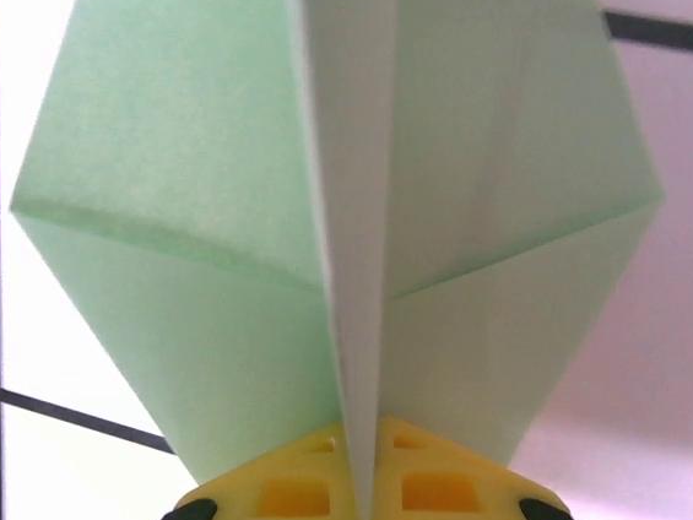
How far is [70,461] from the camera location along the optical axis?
11.8 cm

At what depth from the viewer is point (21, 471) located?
12.2 cm

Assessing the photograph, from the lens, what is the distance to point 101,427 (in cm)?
11.4

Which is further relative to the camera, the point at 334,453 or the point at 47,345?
the point at 47,345

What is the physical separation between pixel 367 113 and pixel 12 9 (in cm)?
7.2

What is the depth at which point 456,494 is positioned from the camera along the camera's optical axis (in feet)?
0.226

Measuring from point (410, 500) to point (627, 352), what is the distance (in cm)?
4.9

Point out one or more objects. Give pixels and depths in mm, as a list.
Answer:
- pale green paper (195, 227): 94 mm
- white tiled table (686, 374): 86 mm

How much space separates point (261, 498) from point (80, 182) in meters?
0.072

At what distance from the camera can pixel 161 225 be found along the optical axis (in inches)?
3.78

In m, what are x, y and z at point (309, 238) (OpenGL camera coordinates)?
(-0.007, 0.004, -0.090)

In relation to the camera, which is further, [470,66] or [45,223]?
[45,223]

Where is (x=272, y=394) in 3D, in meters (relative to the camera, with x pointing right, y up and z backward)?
(-0.015, -0.028, -0.100)

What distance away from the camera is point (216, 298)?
0.097 metres

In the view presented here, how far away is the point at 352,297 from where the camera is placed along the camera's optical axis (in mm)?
90

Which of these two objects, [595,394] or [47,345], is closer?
[595,394]

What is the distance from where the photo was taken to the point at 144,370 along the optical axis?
0.350ft

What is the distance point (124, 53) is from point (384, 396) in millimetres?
80
